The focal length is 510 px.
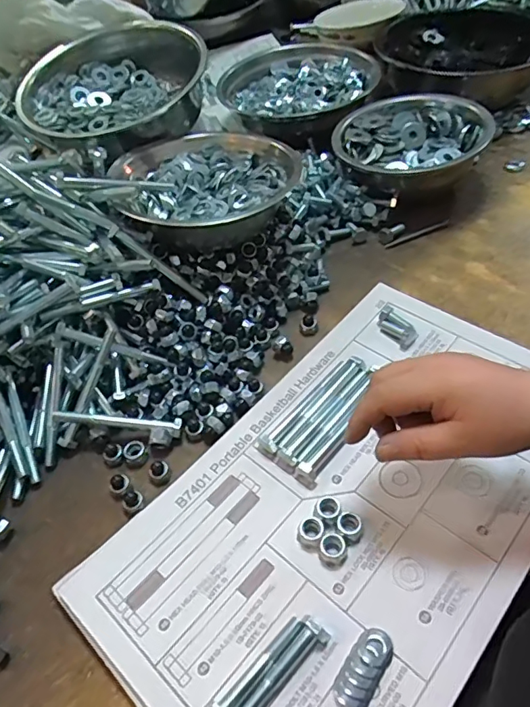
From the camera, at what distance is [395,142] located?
59.8 cm

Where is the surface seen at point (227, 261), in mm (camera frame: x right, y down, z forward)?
(-37, -91, 499)

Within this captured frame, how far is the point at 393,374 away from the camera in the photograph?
307mm

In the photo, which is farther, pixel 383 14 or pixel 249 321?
pixel 383 14

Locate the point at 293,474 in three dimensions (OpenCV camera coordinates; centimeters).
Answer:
(2.1, 9.2, 38.7)

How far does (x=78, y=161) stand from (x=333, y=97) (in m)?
0.405

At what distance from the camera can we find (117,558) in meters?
0.358

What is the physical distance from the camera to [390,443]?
0.983ft

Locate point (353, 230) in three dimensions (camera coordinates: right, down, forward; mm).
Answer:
(100, -138, 573)

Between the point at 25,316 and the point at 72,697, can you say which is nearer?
the point at 72,697

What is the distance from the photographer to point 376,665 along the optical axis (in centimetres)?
29.5

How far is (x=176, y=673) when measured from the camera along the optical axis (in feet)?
1.006

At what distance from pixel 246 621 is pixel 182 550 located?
0.066 metres

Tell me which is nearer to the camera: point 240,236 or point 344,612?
point 344,612

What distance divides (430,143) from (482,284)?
199mm

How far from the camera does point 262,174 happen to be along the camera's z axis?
0.538 meters

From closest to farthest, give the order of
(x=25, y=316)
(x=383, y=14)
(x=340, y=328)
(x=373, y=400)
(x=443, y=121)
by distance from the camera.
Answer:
(x=373, y=400) < (x=25, y=316) < (x=340, y=328) < (x=443, y=121) < (x=383, y=14)

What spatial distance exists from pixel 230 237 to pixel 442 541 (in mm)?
318

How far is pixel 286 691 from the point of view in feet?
0.972

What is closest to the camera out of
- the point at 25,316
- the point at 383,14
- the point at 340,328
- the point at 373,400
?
the point at 373,400

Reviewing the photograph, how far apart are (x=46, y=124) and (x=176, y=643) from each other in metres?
0.543

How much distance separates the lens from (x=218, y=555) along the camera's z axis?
0.353 metres

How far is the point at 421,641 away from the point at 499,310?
31.0cm
